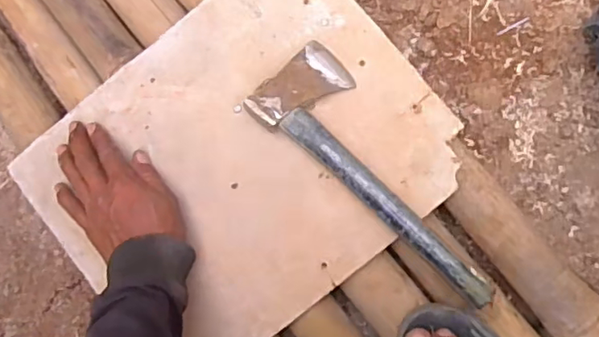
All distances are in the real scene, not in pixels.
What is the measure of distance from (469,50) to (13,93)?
46.5 centimetres

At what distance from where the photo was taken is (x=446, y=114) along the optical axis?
0.51m

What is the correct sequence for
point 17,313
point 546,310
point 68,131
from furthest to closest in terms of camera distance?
point 17,313 > point 68,131 > point 546,310

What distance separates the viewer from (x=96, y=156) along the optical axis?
0.53m

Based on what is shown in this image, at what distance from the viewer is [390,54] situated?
1.723 ft

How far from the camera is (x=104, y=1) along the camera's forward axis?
0.58m

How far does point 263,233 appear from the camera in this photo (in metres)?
0.53

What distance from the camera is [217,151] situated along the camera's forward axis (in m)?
0.53

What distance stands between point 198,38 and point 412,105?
21.8 centimetres

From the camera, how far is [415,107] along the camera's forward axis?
1.688 feet

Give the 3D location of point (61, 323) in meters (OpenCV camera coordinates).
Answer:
(-0.275, 0.179, 0.650)

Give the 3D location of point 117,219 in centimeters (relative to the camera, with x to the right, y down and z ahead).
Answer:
(-16.3, 4.6, 50.4)

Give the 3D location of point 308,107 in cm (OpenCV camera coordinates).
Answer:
(0.8, -5.6, 51.9)

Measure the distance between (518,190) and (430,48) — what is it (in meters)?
0.17

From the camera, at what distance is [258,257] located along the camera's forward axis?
0.53 meters

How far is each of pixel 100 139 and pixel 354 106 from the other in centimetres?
24.5

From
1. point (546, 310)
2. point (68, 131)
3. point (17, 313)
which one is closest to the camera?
point (546, 310)

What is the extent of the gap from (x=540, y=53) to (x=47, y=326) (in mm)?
613

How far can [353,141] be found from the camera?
520 millimetres

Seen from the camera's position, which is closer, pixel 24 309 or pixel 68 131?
pixel 68 131

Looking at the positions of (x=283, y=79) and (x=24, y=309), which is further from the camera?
(x=24, y=309)

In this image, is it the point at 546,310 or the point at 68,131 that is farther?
the point at 68,131

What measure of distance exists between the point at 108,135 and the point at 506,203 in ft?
1.24
